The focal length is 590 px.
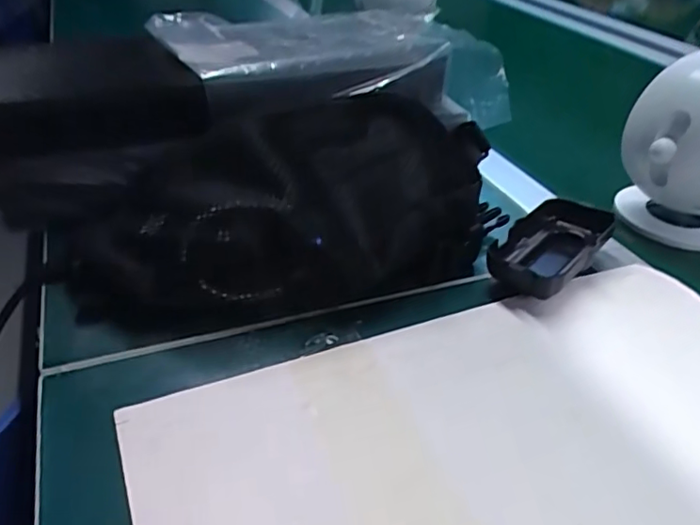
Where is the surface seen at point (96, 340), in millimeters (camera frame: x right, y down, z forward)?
(-142, 43, 331)

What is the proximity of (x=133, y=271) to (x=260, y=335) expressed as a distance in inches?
3.23

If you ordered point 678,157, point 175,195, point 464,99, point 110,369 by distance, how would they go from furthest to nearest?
point 464,99
point 678,157
point 175,195
point 110,369

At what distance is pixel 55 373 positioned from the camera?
0.31 m

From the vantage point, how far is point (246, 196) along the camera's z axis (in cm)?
33.3

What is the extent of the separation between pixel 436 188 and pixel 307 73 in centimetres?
13.9

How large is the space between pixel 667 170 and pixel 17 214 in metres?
0.45

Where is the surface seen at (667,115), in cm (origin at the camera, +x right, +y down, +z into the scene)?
(21.5, -10.0, 40.2)

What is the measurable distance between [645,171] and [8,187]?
17.26 inches

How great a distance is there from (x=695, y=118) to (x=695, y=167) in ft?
0.11

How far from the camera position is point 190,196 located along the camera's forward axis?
1.136ft

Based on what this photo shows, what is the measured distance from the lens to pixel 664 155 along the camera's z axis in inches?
15.84

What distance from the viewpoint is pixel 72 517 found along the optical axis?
245 mm

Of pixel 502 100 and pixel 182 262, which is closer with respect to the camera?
pixel 182 262

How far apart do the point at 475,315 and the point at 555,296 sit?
5.0 cm

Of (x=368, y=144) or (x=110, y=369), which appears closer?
(x=110, y=369)

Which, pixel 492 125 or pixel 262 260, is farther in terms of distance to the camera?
pixel 492 125

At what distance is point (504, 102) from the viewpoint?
495mm

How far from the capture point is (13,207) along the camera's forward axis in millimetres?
409

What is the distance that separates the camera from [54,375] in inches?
12.06

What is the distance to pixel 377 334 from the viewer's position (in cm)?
34.7

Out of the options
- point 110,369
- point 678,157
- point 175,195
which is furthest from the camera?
point 678,157

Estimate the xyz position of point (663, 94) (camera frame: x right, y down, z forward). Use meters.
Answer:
(0.216, -0.115, 0.407)
